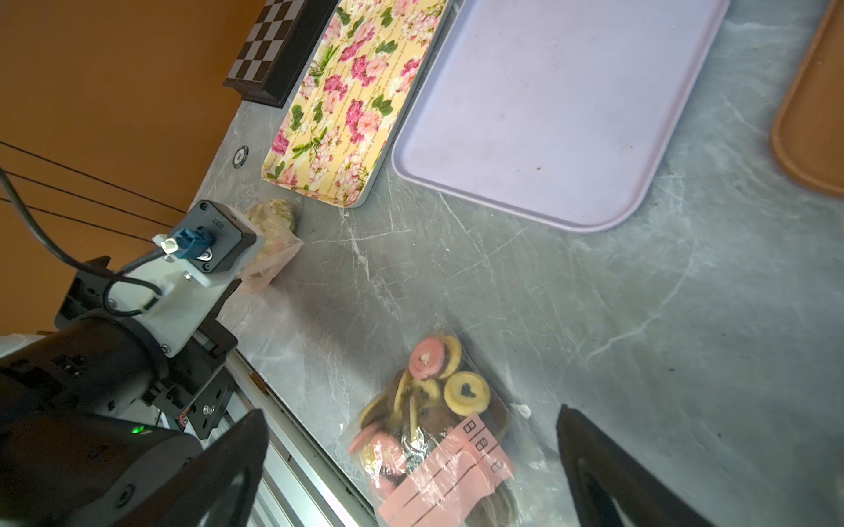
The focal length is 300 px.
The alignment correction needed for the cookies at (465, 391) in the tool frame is 1.4 inches to the right and 3.1 inches down.
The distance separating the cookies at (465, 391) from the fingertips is 4.6 inches.
